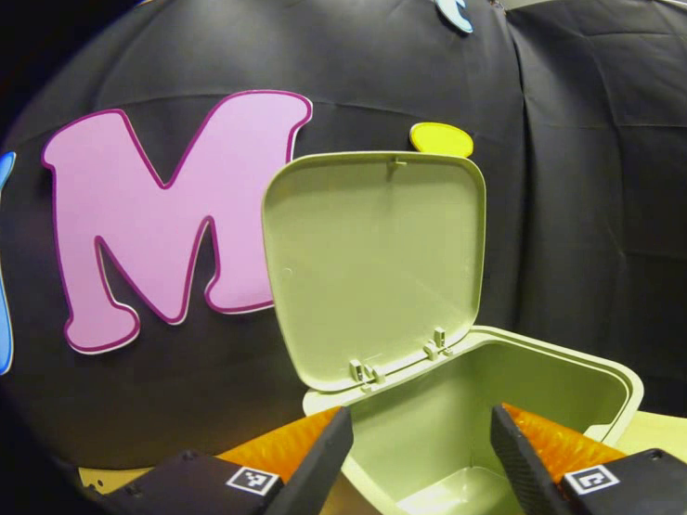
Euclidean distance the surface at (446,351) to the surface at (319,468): 182 mm.
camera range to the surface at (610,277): 499 mm.
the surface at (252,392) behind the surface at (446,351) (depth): 108 mm.
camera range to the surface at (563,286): 593 mm.
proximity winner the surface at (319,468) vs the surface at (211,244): The surface at (319,468).
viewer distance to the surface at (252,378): 345 mm.
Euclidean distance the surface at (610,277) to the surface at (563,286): 130 mm.
